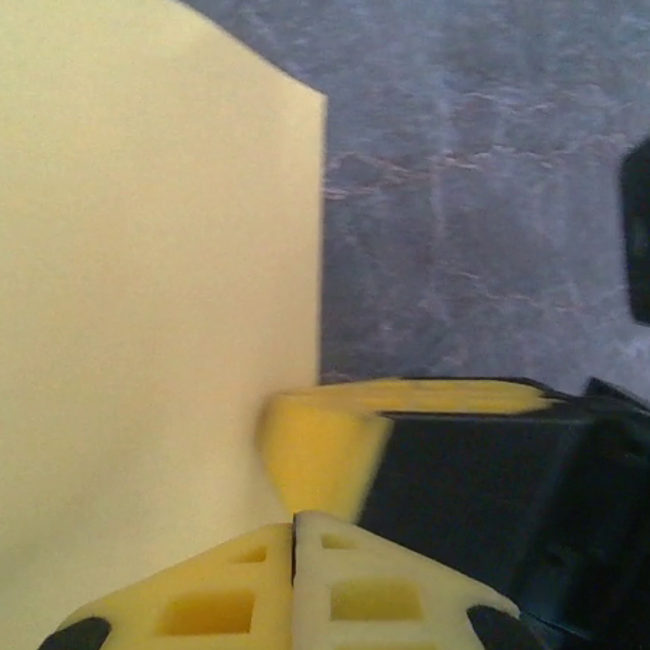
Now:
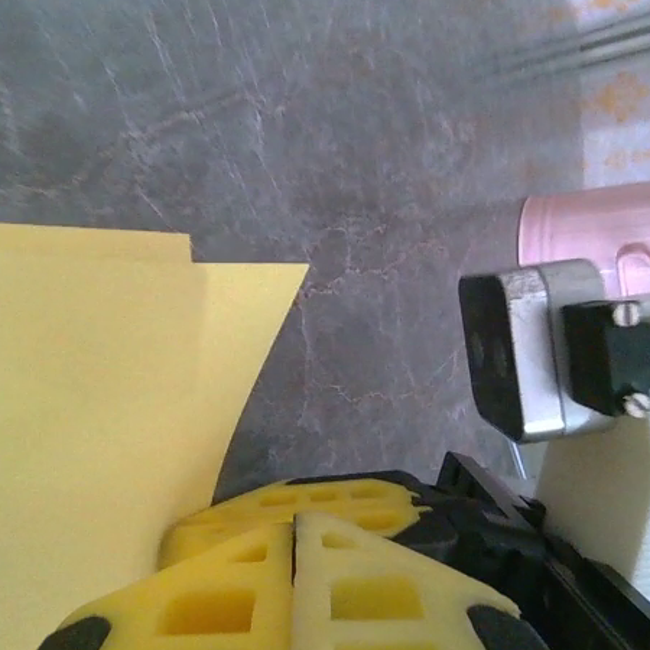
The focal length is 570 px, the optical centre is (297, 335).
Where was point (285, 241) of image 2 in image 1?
[419, 98]
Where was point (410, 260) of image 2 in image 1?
[584, 153]
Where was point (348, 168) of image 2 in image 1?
[508, 28]
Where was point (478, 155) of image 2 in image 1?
out of view
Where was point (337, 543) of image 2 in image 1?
on the gripper
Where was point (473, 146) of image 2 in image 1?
out of view
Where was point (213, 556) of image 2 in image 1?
on the gripper
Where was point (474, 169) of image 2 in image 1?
out of view
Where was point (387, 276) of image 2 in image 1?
[550, 165]
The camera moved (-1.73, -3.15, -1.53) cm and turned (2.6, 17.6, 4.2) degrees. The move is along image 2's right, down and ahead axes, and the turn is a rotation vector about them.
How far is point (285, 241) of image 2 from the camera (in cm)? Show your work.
In image 1: (419, 98)
Lens distortion: small
Corrected for the turn = (419, 98) rotated by (-2.6, -17.6, -4.2) degrees = (225, 129)
Shift in y = 129 − 241 = -112 px
Pixels from centre = 129 − 335 = -206 px
Depth = (focal length × move down − pixels from centre × move ahead) ÷ shift = (570 × (-3.15) − (-206) × (-1.53)) ÷ (-112) = (-1795.5 − 315.18) ÷ (-112) = -2110.68 ÷ (-112) = 18.8 cm
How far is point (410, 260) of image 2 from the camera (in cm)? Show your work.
In image 1: (584, 153)
Lens distortion: small
Corrected for the turn = (584, 153) rotated by (-2.6, -17.6, -4.2) degrees = (375, 184)
Shift in y = 184 − 260 = -76 px
Pixels from centre = 184 − 335 = -151 px
Depth = (focal length × move down − pixels from centre × move ahead) ÷ shift = (570 × (-3.15) − (-151) × (-1.53)) ÷ (-76) = (-1795.5 − 231.03) ÷ (-76) = -2026.53 ÷ (-76) = 26.7 cm
